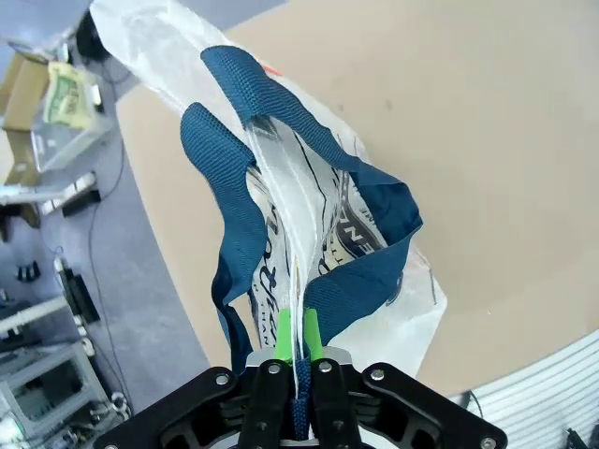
**Okay, how far behind pixel x=492, y=95 does pixel x=31, y=215 sit, in millimeters? No need to be exact.**
1387

**If you measured straight from pixel x=112, y=366 to pixel x=80, y=232 with a ruler, what would you get, in millimeters? No need to be exact.**
875

**If you stretched a string from pixel x=431, y=240 straight to pixel x=492, y=95, how long would it be, in millimeters? No need to be exact.**
204

**Depth order question: does pixel x=80, y=232 come after pixel x=431, y=240 going away from the camera? Return a boolean.**
True

**Estimate the distance that separates pixel x=486, y=282 and pixel x=31, y=215. Give it in millimeters. No need to be exact.**
2490

**depth of pixel x=112, y=366
Give it in millimeters. No need to be exact.**
1836

**From the camera, how far is pixel x=486, y=282, in millimeters? No need to be exact.**
395

